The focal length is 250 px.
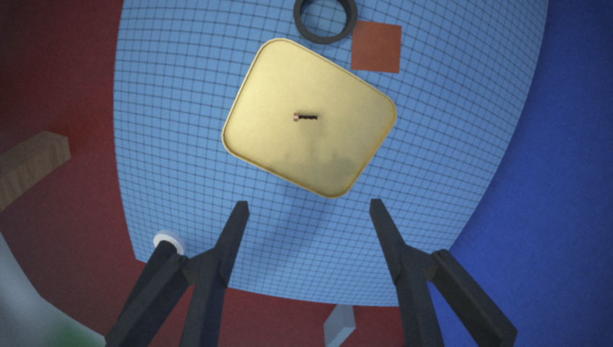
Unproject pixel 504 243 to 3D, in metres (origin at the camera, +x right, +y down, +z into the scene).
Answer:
(0.472, 0.168, 0.435)

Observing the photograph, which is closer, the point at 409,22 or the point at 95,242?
the point at 409,22

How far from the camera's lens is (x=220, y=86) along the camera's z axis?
0.39 meters

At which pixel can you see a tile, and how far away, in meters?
(376, 47), 0.363 meters

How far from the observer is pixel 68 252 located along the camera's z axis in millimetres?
1556

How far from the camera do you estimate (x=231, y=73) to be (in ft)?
1.26

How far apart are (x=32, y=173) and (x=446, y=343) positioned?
2029 millimetres

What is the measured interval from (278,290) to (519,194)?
681mm

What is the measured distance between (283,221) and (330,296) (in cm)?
31.3

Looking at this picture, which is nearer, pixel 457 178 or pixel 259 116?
pixel 259 116

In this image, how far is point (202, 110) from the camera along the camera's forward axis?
41.1cm

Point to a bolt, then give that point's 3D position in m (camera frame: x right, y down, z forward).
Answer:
[303,117], at (-0.004, -0.095, 0.409)

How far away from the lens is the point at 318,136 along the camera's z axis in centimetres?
43.6

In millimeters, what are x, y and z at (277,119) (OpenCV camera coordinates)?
(-50, -94, 420)

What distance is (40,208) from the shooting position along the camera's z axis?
1312mm

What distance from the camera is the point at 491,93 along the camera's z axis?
1.293ft

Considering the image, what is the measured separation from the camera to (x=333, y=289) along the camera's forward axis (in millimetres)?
644

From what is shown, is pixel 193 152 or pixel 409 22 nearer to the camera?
pixel 409 22

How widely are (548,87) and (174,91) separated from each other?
812 mm

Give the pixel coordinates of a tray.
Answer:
(307, 142)
